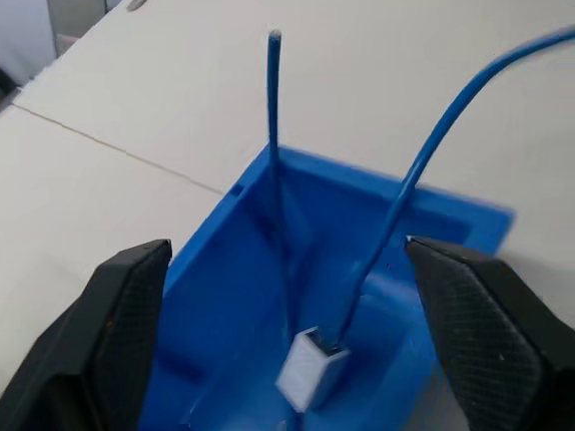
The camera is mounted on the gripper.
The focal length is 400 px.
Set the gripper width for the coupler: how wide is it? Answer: 24 mm.
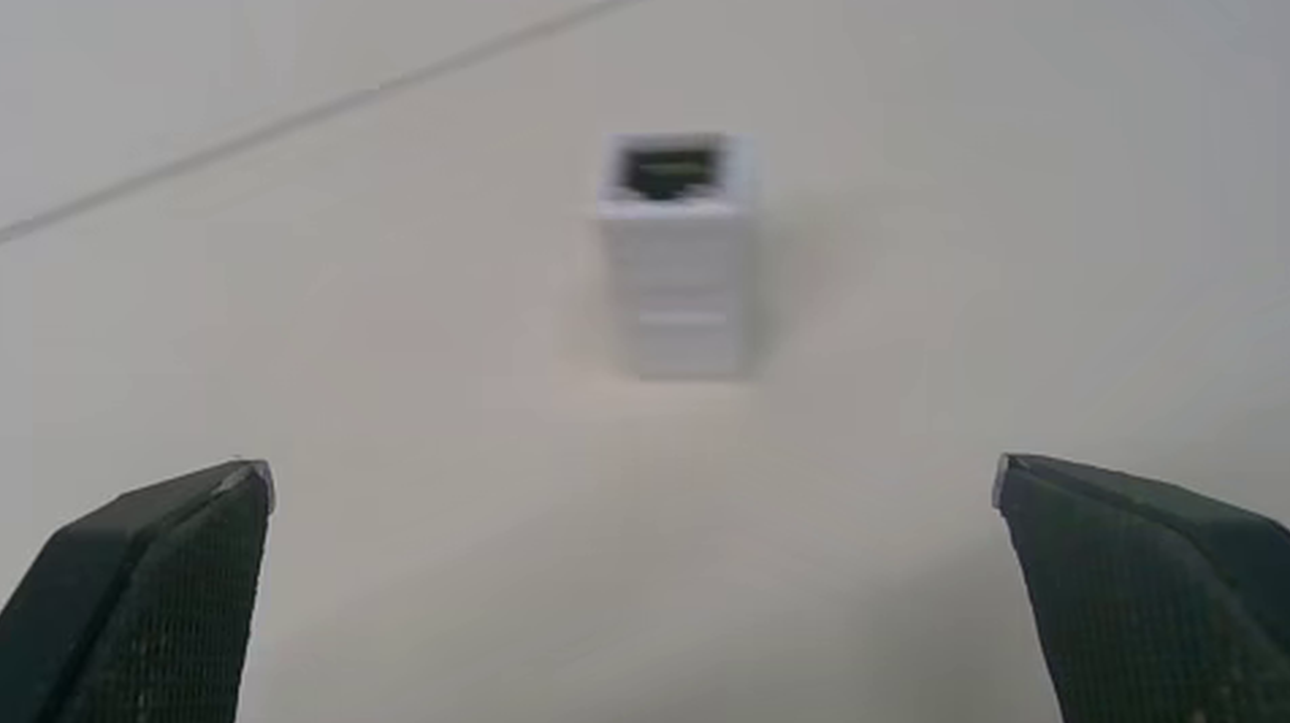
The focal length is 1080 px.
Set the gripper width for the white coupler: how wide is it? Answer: 21 mm.
